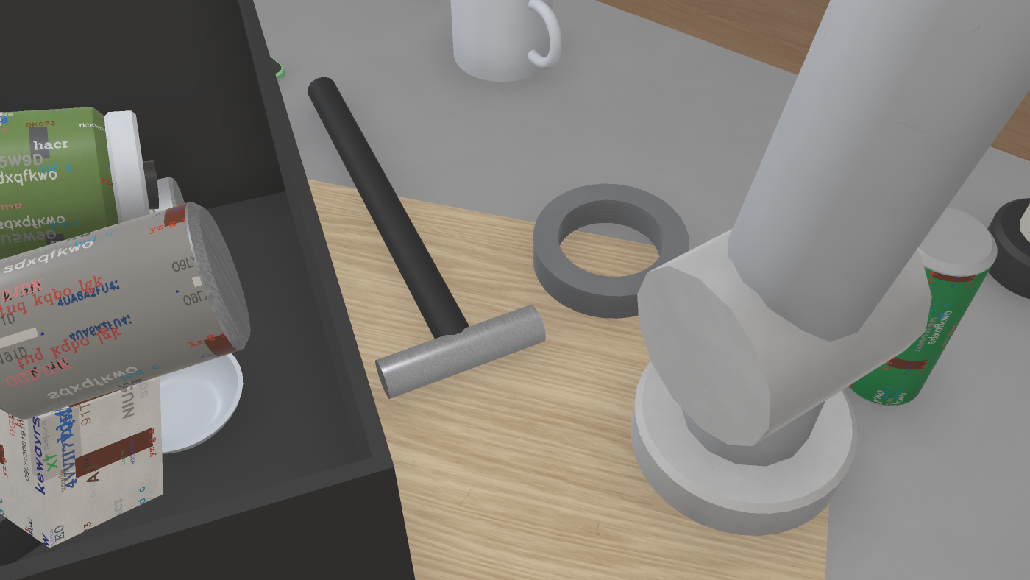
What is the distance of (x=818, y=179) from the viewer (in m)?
0.37

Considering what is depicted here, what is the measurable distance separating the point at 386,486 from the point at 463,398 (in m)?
0.28

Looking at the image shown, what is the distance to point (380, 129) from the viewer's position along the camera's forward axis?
787 mm

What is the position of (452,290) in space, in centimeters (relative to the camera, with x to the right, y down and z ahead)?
(-4.4, 0.0, 67.0)

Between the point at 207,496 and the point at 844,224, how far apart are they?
394 mm

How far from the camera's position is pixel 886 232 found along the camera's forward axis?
1.235ft

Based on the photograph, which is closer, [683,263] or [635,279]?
[683,263]

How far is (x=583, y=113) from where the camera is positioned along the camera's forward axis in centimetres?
80.1

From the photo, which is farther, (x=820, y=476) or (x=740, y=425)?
(x=820, y=476)

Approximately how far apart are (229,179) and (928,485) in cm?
52.4

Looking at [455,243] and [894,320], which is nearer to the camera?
[894,320]

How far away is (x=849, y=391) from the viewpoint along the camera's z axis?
2.018 ft

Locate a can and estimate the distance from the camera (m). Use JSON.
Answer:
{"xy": [116, 309], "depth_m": 0.409}

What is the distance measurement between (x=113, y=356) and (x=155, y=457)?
0.11 meters

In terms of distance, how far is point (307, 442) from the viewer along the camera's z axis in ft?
1.92

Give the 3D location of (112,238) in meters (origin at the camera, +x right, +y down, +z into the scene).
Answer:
(-0.180, -0.023, 0.422)

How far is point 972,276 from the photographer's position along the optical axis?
50.9 cm

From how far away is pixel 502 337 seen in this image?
613 millimetres
